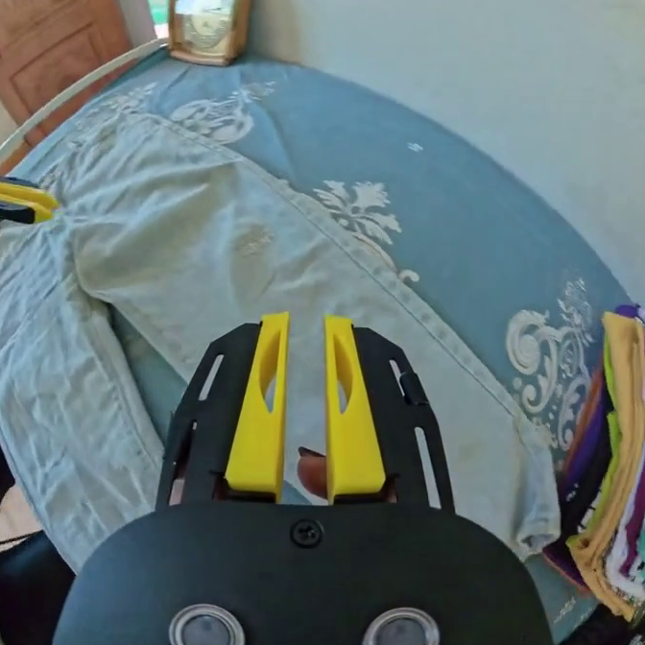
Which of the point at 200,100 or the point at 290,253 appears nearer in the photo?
the point at 290,253

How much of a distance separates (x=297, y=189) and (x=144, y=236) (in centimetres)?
23.0

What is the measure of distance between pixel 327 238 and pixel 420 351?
0.593 feet

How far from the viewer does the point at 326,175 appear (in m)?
0.371

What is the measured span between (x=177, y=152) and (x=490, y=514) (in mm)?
727

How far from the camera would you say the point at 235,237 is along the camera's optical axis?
1.078 feet

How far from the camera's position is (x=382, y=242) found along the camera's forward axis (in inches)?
13.35

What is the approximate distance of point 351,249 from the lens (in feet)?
1.090

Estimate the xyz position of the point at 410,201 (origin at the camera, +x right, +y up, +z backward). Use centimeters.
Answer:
(13.2, 18.0, -36.5)

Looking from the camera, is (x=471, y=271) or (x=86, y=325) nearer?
(x=86, y=325)

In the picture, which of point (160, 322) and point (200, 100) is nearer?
point (160, 322)

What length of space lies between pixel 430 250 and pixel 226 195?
29.9cm

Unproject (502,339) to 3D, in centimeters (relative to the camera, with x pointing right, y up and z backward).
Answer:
(23.8, -2.1, -30.9)

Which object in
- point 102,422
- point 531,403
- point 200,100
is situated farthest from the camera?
point 200,100

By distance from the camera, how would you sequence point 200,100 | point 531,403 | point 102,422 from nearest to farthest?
point 102,422 → point 531,403 → point 200,100

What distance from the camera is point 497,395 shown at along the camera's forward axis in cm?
28.7

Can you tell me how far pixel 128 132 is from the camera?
40.6 centimetres

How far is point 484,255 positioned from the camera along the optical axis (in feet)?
1.134

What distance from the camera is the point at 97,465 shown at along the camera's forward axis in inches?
8.20

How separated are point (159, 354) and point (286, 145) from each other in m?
0.376

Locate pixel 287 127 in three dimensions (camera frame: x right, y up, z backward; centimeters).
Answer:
(-5.8, 35.2, -40.7)

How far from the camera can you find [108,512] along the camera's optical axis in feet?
0.629

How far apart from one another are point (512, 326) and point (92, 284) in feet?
1.885
